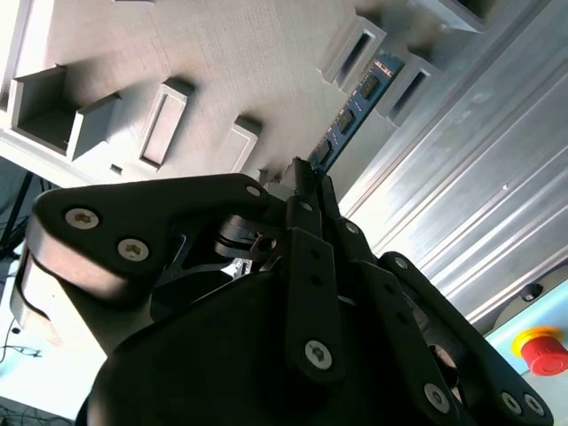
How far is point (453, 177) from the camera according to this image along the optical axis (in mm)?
243

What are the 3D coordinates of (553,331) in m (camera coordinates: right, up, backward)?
(0.200, -0.090, -0.257)

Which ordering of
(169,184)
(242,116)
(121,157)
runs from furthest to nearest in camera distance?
(121,157) > (242,116) > (169,184)

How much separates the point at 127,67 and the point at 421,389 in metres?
0.222

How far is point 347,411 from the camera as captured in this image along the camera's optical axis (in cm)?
6.7

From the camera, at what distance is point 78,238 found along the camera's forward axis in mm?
72

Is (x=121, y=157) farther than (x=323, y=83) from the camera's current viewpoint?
Yes

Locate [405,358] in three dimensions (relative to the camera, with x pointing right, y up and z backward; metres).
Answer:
(0.026, -0.032, -0.075)

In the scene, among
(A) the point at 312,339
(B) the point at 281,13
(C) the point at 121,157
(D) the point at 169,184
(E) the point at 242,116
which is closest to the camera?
(A) the point at 312,339

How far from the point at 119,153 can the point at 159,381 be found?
0.217 metres

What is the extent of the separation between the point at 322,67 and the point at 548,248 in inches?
8.86

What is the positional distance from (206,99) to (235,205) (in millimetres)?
132

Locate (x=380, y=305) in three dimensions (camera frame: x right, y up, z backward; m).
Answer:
(0.024, -0.024, -0.088)

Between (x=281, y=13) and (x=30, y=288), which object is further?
(x=281, y=13)

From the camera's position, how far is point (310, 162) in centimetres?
16.5

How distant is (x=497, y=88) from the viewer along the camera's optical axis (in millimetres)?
210

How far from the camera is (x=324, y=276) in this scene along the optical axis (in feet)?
0.293

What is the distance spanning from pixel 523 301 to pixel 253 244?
25.8 centimetres

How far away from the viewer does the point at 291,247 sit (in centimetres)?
9.5

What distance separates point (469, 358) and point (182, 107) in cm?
19.1

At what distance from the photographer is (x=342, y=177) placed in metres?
0.241

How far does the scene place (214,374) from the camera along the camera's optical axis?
0.062m
